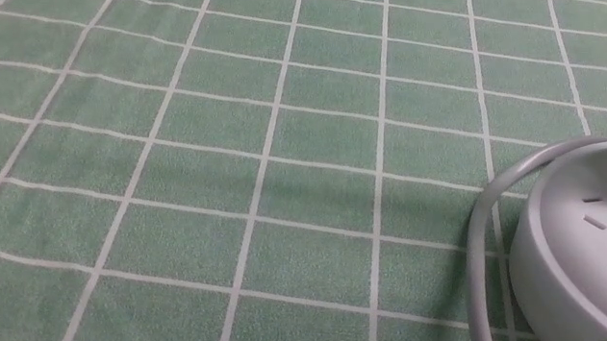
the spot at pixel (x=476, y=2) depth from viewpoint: 51 cm
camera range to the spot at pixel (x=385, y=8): 50 cm
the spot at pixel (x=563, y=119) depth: 42 cm
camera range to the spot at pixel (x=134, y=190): 35 cm
